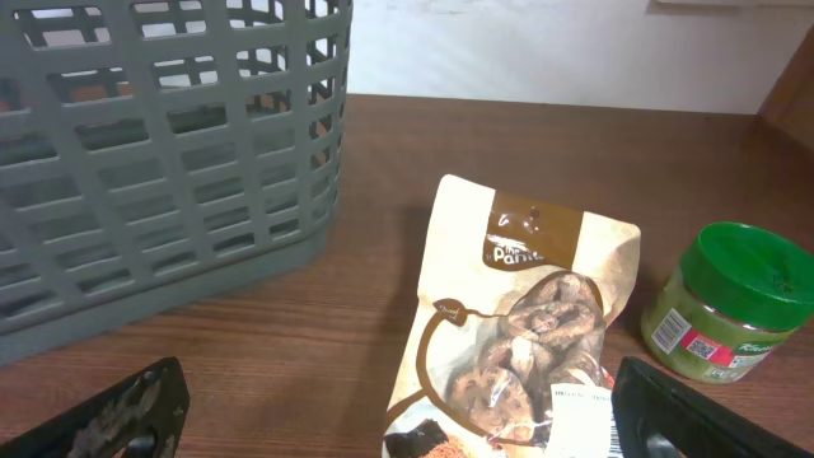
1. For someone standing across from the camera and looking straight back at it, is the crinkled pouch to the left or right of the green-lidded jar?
Right
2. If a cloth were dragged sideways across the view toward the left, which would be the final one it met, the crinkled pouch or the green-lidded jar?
The crinkled pouch
